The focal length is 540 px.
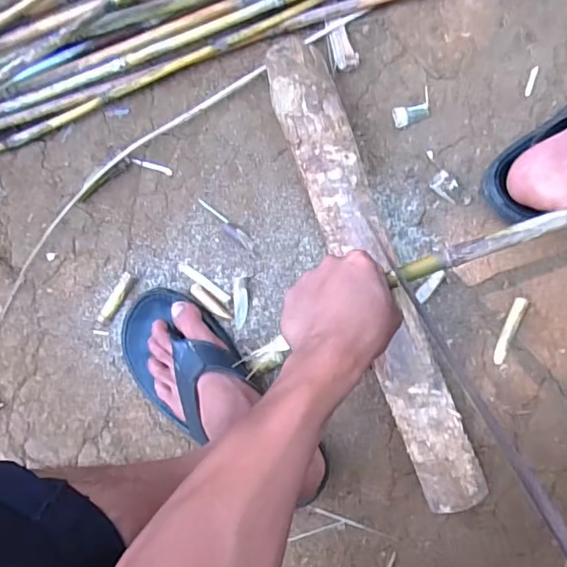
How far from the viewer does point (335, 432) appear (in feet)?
1.922

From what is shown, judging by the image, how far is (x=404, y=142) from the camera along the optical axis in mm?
597

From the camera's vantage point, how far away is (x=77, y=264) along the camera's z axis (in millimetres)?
639

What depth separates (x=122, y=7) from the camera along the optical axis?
0.585 metres

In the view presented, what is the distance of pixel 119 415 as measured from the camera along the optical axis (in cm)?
62.3

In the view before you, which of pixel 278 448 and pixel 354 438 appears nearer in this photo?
pixel 278 448

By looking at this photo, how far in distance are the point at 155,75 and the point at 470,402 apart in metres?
0.502

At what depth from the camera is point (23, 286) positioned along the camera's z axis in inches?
25.60

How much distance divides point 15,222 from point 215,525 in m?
0.516

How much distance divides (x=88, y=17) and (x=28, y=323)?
13.91 inches

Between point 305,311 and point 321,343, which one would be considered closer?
point 321,343

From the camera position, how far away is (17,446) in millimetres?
635

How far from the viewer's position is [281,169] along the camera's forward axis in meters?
0.616

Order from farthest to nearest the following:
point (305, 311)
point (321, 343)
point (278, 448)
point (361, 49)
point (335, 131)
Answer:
point (361, 49)
point (335, 131)
point (305, 311)
point (321, 343)
point (278, 448)

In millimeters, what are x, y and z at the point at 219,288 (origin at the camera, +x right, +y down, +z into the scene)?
(-72, 6, 608)

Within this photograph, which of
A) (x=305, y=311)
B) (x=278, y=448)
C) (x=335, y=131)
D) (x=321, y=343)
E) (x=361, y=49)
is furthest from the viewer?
(x=361, y=49)

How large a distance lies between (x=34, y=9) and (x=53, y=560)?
0.570 metres

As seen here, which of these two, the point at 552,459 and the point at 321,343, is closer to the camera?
the point at 321,343

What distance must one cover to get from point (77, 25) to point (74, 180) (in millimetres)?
171

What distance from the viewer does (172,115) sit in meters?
0.630

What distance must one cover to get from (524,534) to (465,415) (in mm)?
134

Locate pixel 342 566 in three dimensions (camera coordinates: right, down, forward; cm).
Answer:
(6.3, 30.4, 58.0)

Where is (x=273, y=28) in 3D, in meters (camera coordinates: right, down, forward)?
(-0.011, -0.286, 0.603)
